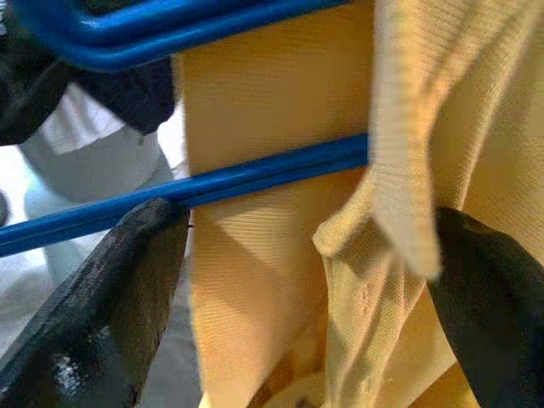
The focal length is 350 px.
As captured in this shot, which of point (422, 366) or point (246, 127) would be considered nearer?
point (246, 127)

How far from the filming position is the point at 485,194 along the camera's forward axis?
0.301ft

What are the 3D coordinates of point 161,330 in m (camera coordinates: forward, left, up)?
(0.095, 0.030, -0.036)

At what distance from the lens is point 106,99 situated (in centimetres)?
44.1

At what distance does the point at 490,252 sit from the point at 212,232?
0.247 ft

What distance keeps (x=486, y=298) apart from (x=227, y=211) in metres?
0.07

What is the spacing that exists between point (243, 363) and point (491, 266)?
0.10 metres

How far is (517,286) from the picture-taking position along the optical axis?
6.3cm

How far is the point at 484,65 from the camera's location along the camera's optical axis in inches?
2.61

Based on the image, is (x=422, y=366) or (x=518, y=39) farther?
(x=422, y=366)

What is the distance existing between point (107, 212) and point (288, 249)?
0.187 ft

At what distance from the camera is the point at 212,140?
3.68 inches

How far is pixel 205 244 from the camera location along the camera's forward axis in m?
0.11

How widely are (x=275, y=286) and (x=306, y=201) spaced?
1.61 inches

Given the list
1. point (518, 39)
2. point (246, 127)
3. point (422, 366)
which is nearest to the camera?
point (518, 39)

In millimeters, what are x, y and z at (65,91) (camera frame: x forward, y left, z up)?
(414, 245, 128)

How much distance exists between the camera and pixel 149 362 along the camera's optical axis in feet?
0.26

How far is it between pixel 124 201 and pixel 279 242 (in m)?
0.05

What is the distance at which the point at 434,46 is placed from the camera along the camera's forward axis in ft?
0.20

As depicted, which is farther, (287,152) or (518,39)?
(287,152)

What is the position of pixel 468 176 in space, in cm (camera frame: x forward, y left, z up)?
(8.4, -4.8, 0.5)

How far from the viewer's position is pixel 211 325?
123 millimetres

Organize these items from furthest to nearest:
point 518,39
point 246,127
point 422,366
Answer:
point 422,366 > point 246,127 > point 518,39
